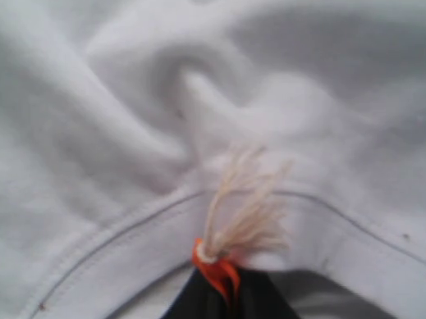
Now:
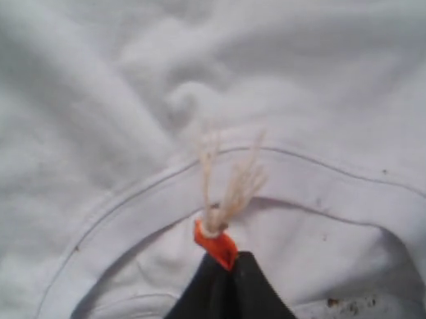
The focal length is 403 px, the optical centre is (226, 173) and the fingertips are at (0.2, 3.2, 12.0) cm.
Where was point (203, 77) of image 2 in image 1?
[212, 69]
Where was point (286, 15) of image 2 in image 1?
out of view
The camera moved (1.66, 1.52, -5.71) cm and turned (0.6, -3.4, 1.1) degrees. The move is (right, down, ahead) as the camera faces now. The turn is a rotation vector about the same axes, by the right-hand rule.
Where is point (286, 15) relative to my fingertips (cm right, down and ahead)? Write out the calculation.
Same point in image 1: out of view, so can't triangulate
Estimated depth ≈ 16.3 cm
Right of the camera = (x - centre x) × depth / focal length = (286 - 226) × 16.3 / 403 = 2.4 cm
Down from the camera = (y - centre y) × depth / focal length = (15 - 173) × 16.3 / 403 = -6.4 cm
Offset = (right, down, depth) - fingertips = (2.4, -6.4, 16.3) - (0.2, 3.2, 12.0) = (2.2, -9.6, 4.3) cm
Would closing now pinch that exact spot? no
